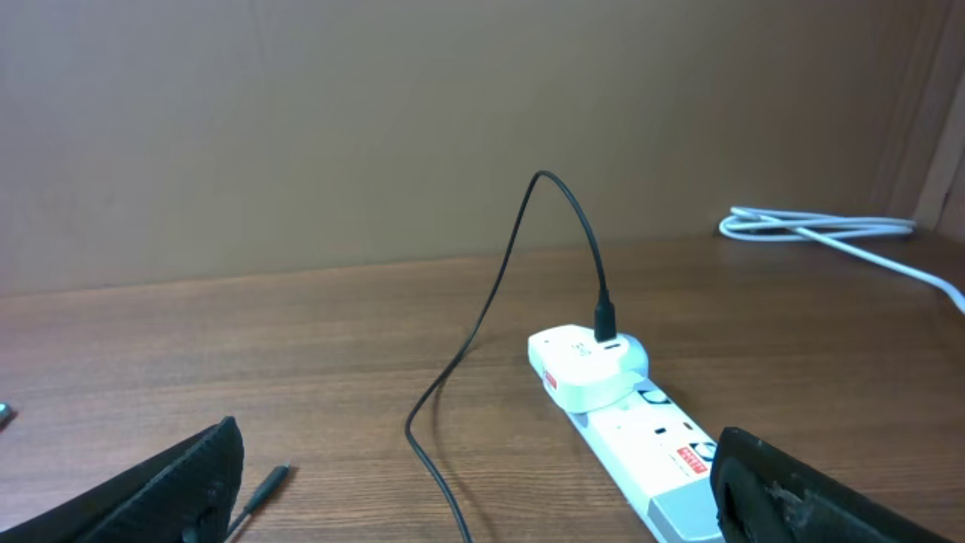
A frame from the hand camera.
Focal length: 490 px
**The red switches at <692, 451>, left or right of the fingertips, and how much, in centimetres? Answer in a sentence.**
Measured left/right from the fingertips, the red switches at <692, 451> sits 12.6 cm to the right.

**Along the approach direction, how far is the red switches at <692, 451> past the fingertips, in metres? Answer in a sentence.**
The approach-axis offset between the TCP and the red switches at <692, 451> is 0.145 m.

